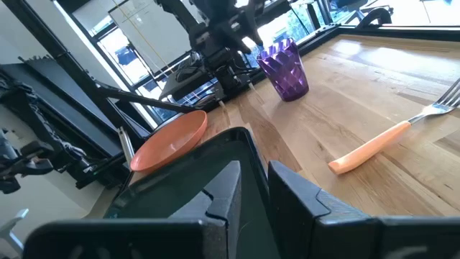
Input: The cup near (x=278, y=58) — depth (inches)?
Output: 18.2
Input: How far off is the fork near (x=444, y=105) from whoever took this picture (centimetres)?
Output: 28.7
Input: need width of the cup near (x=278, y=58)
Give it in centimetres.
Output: 7.2
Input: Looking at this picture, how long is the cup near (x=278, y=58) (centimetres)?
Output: 12.7
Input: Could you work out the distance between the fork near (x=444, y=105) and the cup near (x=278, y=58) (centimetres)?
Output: 27.1
